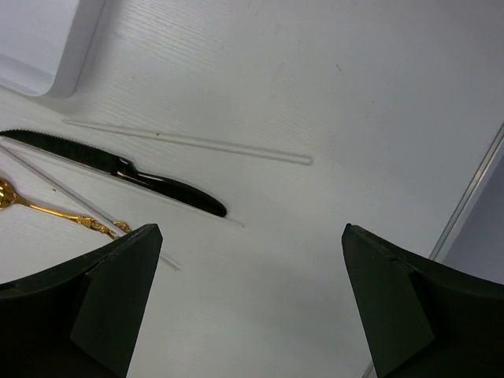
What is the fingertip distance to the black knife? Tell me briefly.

Approximately 0.188 metres.

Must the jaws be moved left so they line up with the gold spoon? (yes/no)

yes

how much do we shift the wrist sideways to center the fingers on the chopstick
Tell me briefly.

I'd say 0.056 metres to the left.

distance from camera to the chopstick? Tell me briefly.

0.287 metres.

